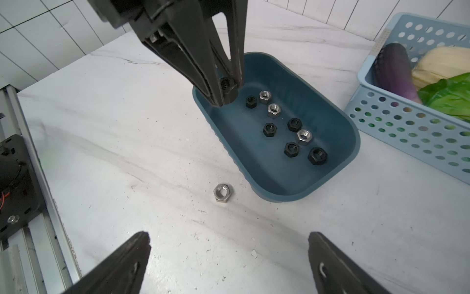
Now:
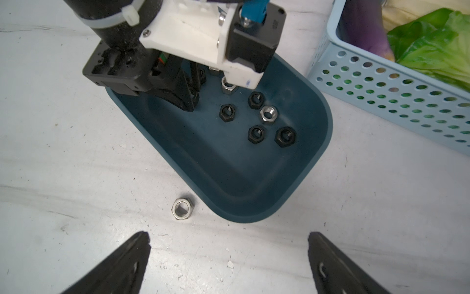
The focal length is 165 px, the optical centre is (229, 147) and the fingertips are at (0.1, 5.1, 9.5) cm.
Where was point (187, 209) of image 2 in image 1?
[225, 195]
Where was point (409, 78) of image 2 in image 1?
[436, 118]
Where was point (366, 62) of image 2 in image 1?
[392, 102]
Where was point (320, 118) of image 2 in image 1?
[349, 139]
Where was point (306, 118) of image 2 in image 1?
[336, 141]
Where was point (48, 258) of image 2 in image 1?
[117, 205]
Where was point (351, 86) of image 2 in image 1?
[382, 123]
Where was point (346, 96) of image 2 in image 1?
[378, 133]
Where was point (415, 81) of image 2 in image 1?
[441, 121]
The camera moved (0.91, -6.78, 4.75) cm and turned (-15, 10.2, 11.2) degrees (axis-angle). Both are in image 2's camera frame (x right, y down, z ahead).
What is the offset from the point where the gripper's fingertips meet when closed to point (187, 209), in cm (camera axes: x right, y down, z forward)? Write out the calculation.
Same point in image 1: (225, 195)
Lens distortion: small
Corrected for the turn = (225, 195) rotated by (15, -10.2, -11.2) degrees = (201, 154)
Shift in y = 154 − 209 = -55 px
Pixels from centre = 154 − 147 = 7 px
Depth = (focal length × move down − pixels from centre × move ahead) ÷ shift = (165 × (-6.78) − 7 × 4.75) ÷ (-55) = (-1118.7 − 33.25) ÷ (-55) = -1151.95 ÷ (-55) = 20.9 cm
Right of the camera ≈ -5.3 cm
Down from the camera ≈ 7.3 cm
From the fingertips = (right, down, depth) − fingertips = (-5.3, 7.3, 20.9) − (0.1, 5.1, 9.5) = (-5.4, 2.2, 11.4) cm
If I closed now, would that point be between the fingertips? no
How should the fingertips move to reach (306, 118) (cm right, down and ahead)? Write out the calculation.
Same point in image 1: (336, 141)
Lens distortion: small
Corrected for the turn = (336, 141) rotated by (15, -10.2, -11.2) degrees = (296, 81)
Shift in y = 81 − 118 = -37 px
Pixels from centre = 81 − 147 = -66 px
Depth = (focal length × move down − pixels from centre × move ahead) ÷ shift = (165 × (-6.78) − (-66) × 4.75) ÷ (-37) = (-1118.7 − (-313.5)) ÷ (-37) = -805.2 ÷ (-37) = 21.8 cm
Right of the camera ≈ 10.2 cm
Down from the camera ≈ -3.5 cm
From the fingertips = (right, down, depth) − fingertips = (10.2, -3.5, 21.8) − (0.1, 5.1, 9.5) = (10.1, -8.6, 12.3) cm
If I closed now, would that point be between the fingertips? no
